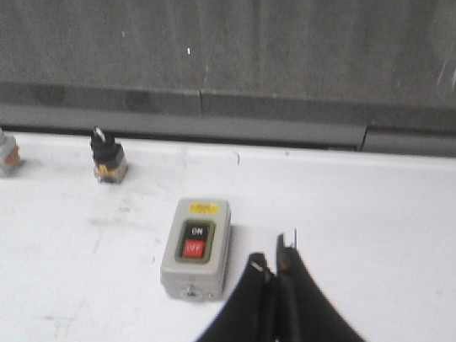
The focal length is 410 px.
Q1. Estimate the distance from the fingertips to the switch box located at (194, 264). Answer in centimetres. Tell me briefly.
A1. Approximately 28.7 cm.

